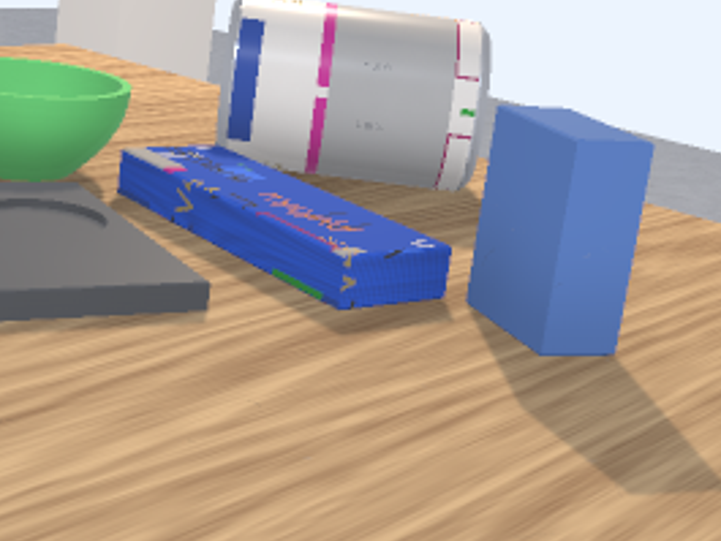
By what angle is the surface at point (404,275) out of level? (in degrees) 90°
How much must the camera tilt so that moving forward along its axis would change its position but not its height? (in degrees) 16°
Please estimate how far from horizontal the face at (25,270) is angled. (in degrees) 0°
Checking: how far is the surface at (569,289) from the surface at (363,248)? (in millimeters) 67 millimeters
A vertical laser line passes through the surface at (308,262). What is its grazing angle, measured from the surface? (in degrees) 0°
